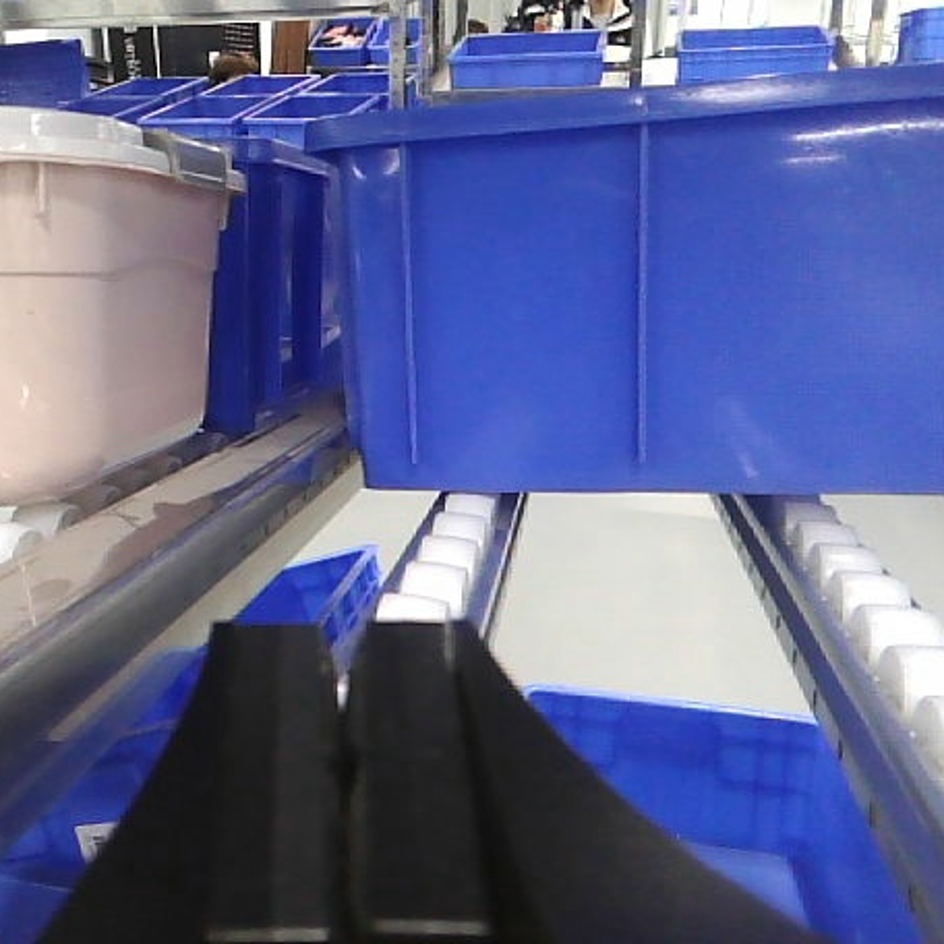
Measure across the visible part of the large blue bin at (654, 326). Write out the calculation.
Physical size ≈ 16.6 cm
Endpoints: (654, 90), (654, 489)
Size in pixels = 489 − 90 = 399 px
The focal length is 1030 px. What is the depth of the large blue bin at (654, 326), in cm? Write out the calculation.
Distance = focal length × physical size ÷ size in pixels = 1030 × 16.6 ÷ 399 = 42.9 cm
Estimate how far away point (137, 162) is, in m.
0.397
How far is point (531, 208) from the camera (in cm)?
43.4
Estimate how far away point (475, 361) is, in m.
0.456
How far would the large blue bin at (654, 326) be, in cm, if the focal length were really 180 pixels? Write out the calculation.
Distance = focal length × physical size ÷ size in pixels = 180 × 16.6 ÷ 399 = 7.5 cm
